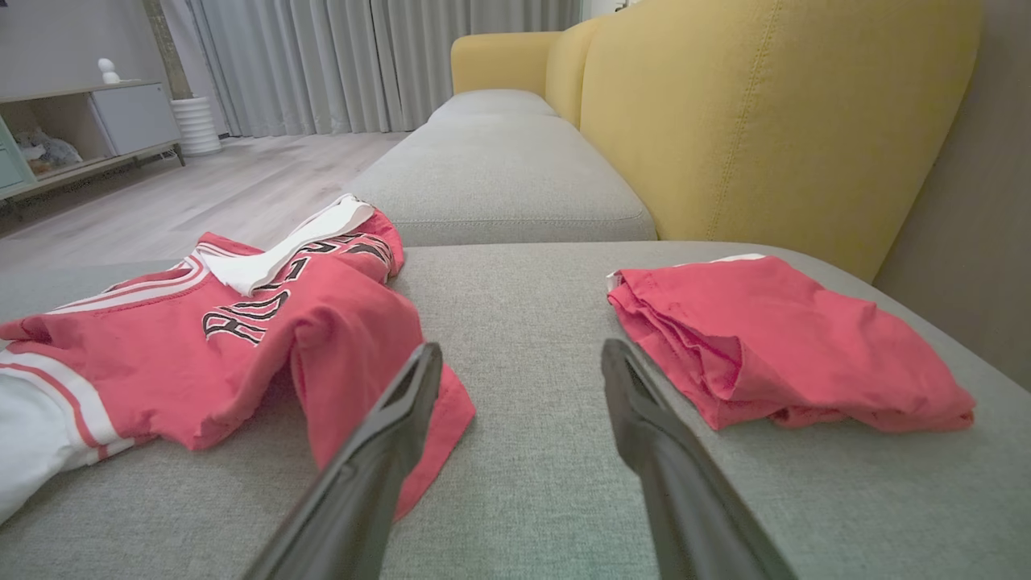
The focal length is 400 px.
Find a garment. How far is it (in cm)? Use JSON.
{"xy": [775, 349], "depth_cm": 19.6}
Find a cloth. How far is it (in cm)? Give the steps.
Location: (245, 272)
Opposite edges: (215, 275), (366, 219)
Size in pixels = sqrt((366 - 215)**2 + (275 - 219)**2) = 161 px
Physical size ~ 12.8 cm
Distance from the camera = focal length * physical size / size in pixels = 400 * 12.8 / 161 = 31.8 cm
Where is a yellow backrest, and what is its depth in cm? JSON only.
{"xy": [768, 109], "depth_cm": 46.5}
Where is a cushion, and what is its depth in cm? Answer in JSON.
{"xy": [492, 178], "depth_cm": 67.6}
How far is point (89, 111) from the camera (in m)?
1.857
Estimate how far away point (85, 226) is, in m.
1.589
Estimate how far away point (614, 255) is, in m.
0.392
